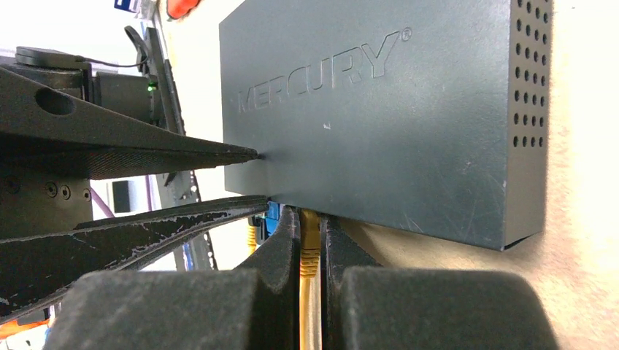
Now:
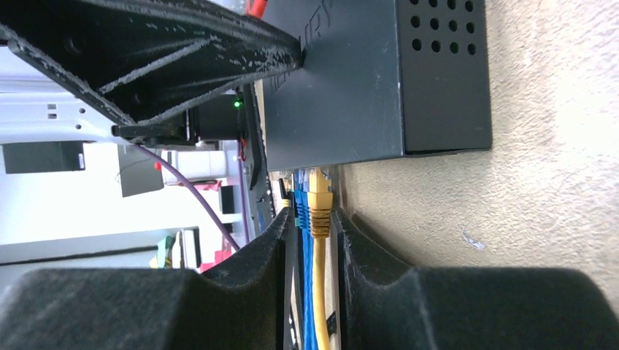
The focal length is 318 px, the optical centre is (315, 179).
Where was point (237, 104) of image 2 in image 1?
[150, 89]
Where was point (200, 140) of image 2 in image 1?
hidden
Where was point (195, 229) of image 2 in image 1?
hidden
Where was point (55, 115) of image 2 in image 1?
out of view
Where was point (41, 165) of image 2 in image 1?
out of view
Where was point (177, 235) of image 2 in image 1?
hidden
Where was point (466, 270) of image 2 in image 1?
on the gripper
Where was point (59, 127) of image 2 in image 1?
out of view
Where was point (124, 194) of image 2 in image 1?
out of view
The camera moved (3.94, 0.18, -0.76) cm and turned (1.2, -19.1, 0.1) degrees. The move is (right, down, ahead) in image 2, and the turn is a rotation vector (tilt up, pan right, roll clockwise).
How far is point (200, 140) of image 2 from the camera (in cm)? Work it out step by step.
In image 1: hidden, so can't triangulate
Estimated depth ≈ 40.7 cm
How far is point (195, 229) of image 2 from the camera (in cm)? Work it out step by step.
In image 1: hidden, so can't triangulate
Estimated depth ≈ 248.8 cm
